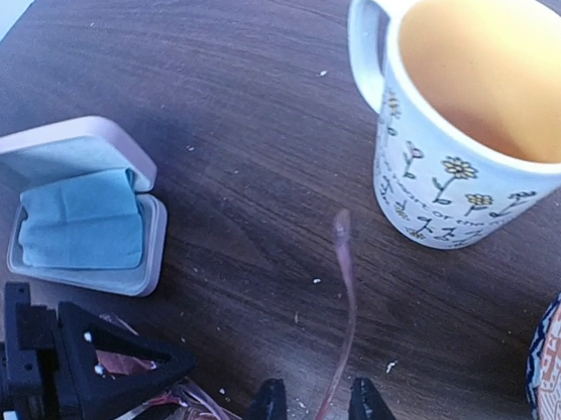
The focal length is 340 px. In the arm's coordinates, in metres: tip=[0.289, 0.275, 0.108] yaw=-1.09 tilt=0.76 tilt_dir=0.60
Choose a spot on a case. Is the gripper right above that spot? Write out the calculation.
Case: pixel (27, 159)
Spot straight below the gripper: (336, 362)
Offset right in the image ~ -0.210 m
Offset up in the image ~ 0.119 m
Image right, in the arm's axes = (cos(yaw), sin(yaw)) = (cos(-1.09), sin(-1.09)) = (0.462, -0.887)
Image up, in the arm's axes = (-sin(yaw), cos(yaw)) = (0.887, 0.462)
Move = offset right * image right + offset up * image up = -0.210 * (0.462, -0.887) + 0.119 * (0.887, 0.462) = (0.009, 0.241) m
Target = tip + move = (0.289, 0.275) + (0.009, 0.241) = (0.298, 0.516) m
Distance to move = sqrt(0.009**2 + 0.241**2) = 0.241 m
Lined up (within 0.02 m)? 0.241 >= 0.02, so no
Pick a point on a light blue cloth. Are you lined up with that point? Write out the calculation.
Light blue cloth: pixel (83, 225)
Spot straight below the gripper: (336, 362)
Offset right in the image ~ -0.181 m
Offset up in the image ~ 0.085 m
Image right, in the arm's axes = (cos(yaw), sin(yaw)) = (cos(-1.09), sin(-1.09)) = (0.462, -0.887)
Image up, in the arm's axes = (-sin(yaw), cos(yaw)) = (0.887, 0.462)
Move = offset right * image right + offset up * image up = -0.181 * (0.462, -0.887) + 0.085 * (0.887, 0.462) = (-0.008, 0.200) m
Target = tip + move = (0.289, 0.275) + (-0.008, 0.200) = (0.281, 0.475) m
Distance to move = sqrt((-0.008)**2 + 0.200**2) = 0.200 m
Lined up (within 0.02 m)? 0.200 >= 0.02, so no
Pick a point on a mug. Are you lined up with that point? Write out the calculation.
Mug: pixel (489, 94)
Spot straight below the gripper: (336, 362)
Offset right in the image ~ 0.088 m
Offset up in the image ~ 0.125 m
Image right, in the arm's axes = (cos(yaw), sin(yaw)) = (cos(-1.09), sin(-1.09)) = (0.462, -0.887)
Image up, in the arm's axes = (-sin(yaw), cos(yaw)) = (0.887, 0.462)
Move = offset right * image right + offset up * image up = 0.088 * (0.462, -0.887) + 0.125 * (0.887, 0.462) = (0.152, -0.020) m
Target = tip + move = (0.289, 0.275) + (0.152, -0.020) = (0.441, 0.255) m
Distance to move = sqrt(0.152**2 + (-0.020)**2) = 0.153 m
Lined up (within 0.02 m)? 0.153 >= 0.02, so no
